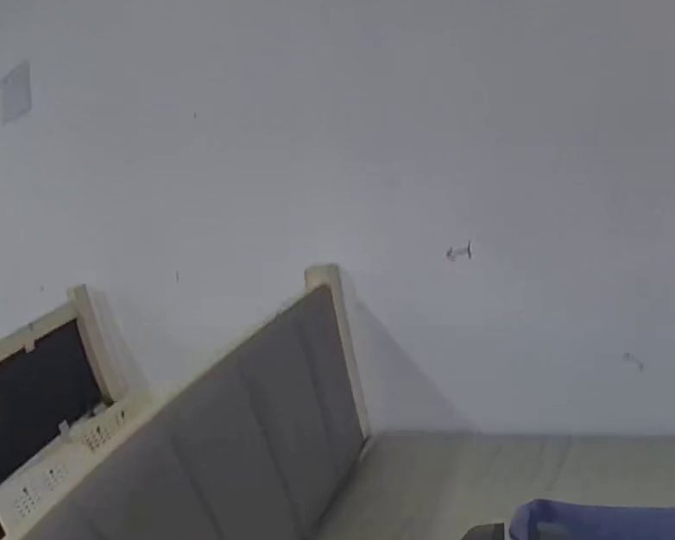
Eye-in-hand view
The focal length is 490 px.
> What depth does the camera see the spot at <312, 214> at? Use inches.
39.3 inches
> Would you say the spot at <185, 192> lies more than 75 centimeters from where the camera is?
Yes
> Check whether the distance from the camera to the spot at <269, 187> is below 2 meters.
Yes
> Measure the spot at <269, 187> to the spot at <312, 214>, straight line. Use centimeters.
11.1 centimeters
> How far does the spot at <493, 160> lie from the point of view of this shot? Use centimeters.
80.4 centimeters
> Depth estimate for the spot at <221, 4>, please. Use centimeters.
96.1 centimeters
